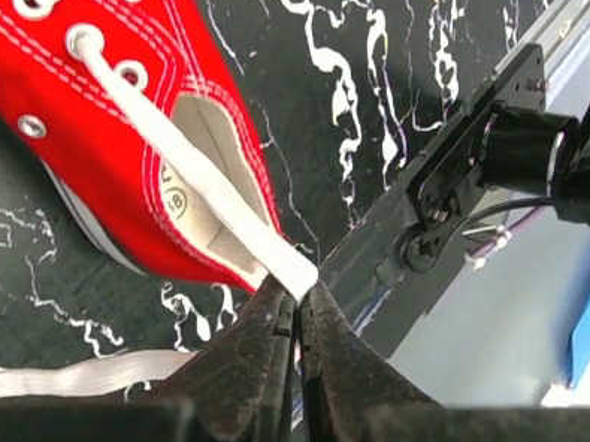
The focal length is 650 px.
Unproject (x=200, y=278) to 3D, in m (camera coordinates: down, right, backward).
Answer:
(0.020, -0.033, -0.229)

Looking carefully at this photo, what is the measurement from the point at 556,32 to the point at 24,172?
48.3cm

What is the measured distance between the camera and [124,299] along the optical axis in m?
0.275

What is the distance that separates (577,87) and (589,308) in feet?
1.055

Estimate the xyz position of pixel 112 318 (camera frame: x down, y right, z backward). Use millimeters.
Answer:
(41, -76, -273)

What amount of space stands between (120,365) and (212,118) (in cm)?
12.7

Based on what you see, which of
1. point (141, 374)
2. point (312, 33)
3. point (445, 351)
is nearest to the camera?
point (141, 374)

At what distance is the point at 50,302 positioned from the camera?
24.9cm

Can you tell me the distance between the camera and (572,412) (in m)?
0.033

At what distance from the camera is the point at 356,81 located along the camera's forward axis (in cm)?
35.8

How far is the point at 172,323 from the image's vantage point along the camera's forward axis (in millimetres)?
299

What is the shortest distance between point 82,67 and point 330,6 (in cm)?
18.5

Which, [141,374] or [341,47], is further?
[341,47]

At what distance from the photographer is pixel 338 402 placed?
7.5 cm

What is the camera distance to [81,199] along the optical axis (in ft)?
0.697

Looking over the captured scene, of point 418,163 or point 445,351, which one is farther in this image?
point 445,351

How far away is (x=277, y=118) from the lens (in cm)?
31.7

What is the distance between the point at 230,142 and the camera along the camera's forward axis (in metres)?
0.216

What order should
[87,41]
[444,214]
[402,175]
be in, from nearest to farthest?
[87,41]
[402,175]
[444,214]

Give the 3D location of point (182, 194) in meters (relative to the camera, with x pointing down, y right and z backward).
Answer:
(-0.008, -0.035, -0.203)

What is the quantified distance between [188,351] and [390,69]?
199 mm

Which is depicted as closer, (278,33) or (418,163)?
(278,33)

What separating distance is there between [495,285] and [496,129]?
17.9cm
